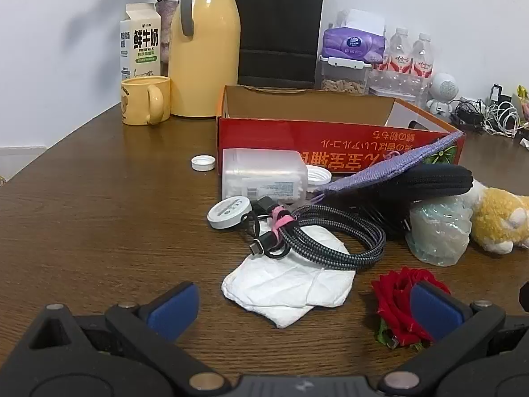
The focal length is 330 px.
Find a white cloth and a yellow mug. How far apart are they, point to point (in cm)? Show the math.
White cloth: at (281, 289), depth ~ 21.5 cm
Yellow mug: at (145, 96), depth ~ 50.6 cm
Difference across the image ~ 35.3 cm
Depth difference = 50.6 - 21.5 = 29.1 cm
Straight-line distance = sqrt(difference across the image**2 + depth difference**2) = sqrt(35.3**2 + 29.1**2) = 45.7 cm
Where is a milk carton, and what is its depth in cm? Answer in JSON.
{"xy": [140, 27], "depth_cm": 55.6}
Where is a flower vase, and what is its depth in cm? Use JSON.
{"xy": [165, 7], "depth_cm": 58.4}
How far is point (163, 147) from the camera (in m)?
0.448
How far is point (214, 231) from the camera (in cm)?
28.4
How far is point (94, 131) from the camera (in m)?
0.495
